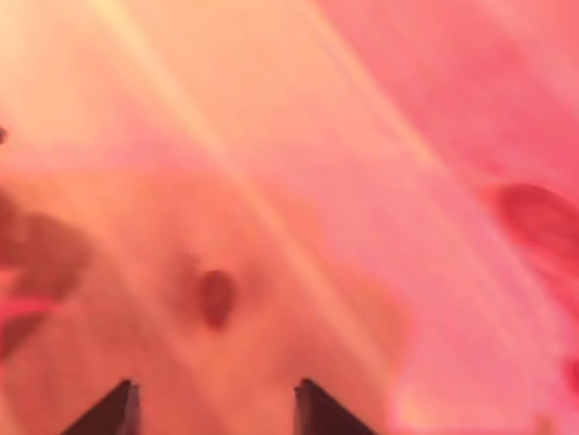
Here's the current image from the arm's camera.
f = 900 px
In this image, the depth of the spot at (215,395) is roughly 25 cm.
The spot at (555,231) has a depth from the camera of 26 cm.
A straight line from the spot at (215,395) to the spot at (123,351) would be 3 cm long.
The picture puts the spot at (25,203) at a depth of 26 cm.
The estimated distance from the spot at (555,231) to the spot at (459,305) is 3 cm.
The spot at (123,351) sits 25 cm from the camera.
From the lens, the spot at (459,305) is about 26 cm away.
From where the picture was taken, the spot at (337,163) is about 26 cm away.
